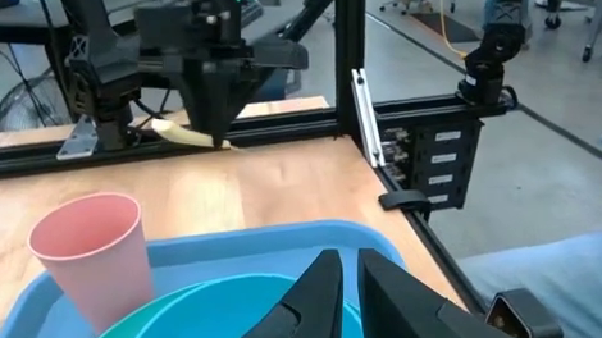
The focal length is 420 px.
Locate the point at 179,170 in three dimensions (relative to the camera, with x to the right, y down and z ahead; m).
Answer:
(-0.177, 0.003, 0.610)

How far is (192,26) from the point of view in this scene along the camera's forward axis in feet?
1.14

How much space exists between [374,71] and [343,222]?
9.887 feet

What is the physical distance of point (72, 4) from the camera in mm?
532

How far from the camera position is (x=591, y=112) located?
2753mm

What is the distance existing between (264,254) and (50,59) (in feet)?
2.77

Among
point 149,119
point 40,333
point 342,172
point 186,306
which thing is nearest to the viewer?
point 186,306

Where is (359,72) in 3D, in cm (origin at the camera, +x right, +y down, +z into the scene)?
(8.8, -14.5, 63.0)

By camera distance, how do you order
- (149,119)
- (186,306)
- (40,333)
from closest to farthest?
1. (186,306)
2. (40,333)
3. (149,119)

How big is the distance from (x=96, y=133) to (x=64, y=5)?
0.18 metres

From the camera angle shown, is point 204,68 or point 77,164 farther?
point 77,164

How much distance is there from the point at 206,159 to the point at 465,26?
13.634 feet

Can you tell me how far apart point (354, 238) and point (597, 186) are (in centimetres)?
211.3

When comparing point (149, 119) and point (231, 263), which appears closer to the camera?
point (231, 263)

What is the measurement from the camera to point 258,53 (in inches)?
14.12

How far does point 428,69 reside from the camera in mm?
3270

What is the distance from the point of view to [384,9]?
16.668ft

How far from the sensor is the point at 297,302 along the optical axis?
0.242 feet

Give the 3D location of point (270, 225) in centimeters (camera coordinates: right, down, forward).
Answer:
(-3.2, 6.1, 44.2)

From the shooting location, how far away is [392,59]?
3546 millimetres

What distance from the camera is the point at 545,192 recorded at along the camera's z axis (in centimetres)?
197.6

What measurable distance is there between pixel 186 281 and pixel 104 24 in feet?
1.22

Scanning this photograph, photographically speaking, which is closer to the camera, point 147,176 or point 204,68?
point 204,68
